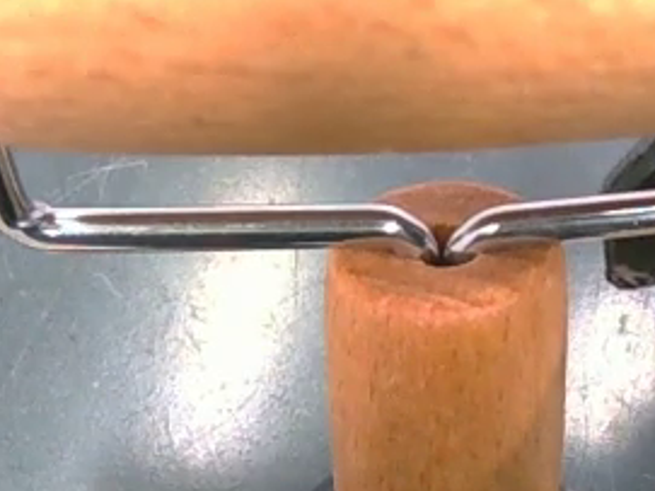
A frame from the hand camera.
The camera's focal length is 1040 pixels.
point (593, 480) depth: 209 mm
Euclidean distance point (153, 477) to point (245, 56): 150 mm
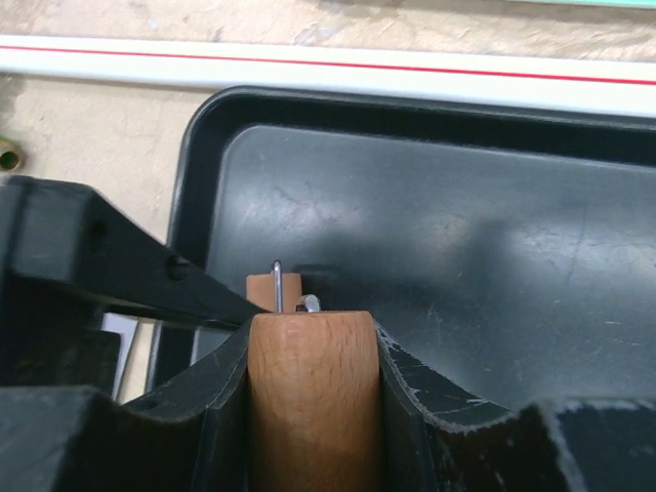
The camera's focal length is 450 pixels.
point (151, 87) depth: 296 mm
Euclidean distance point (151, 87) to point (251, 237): 126 mm
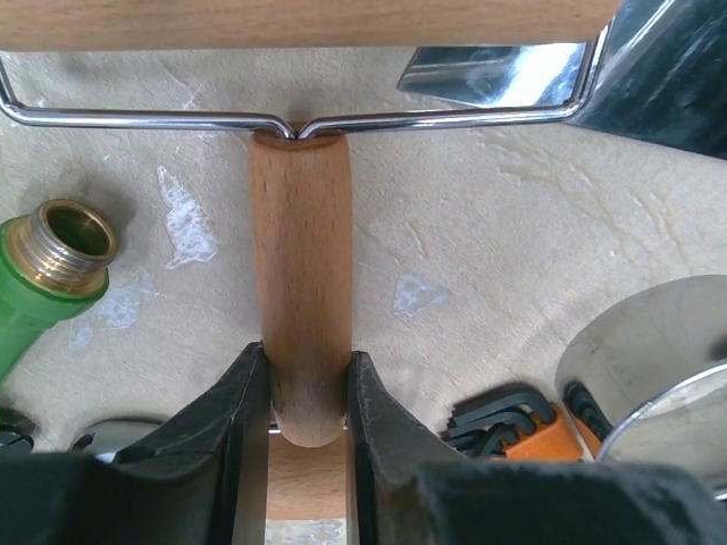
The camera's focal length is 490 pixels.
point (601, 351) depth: 161 mm
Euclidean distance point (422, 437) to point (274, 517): 94 mm
